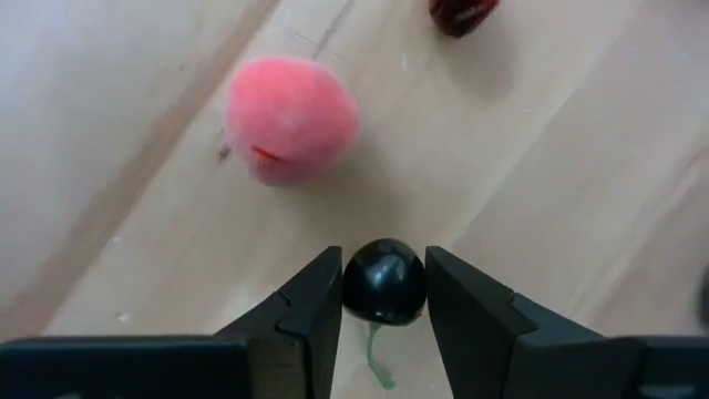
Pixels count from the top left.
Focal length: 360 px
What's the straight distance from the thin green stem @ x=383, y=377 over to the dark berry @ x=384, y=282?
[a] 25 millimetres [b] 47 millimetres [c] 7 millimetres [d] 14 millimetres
[b] 47 millimetres
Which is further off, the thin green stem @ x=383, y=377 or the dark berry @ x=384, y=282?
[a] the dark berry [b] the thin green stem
[b] the thin green stem
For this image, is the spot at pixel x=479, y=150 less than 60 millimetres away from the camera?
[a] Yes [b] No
[b] No
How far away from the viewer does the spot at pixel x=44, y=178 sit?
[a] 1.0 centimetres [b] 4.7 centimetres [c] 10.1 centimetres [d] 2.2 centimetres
[c] 10.1 centimetres
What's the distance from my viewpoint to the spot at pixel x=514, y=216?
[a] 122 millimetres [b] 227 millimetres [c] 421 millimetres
[a] 122 millimetres
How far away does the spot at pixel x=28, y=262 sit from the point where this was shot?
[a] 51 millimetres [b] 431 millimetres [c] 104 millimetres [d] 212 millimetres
[c] 104 millimetres
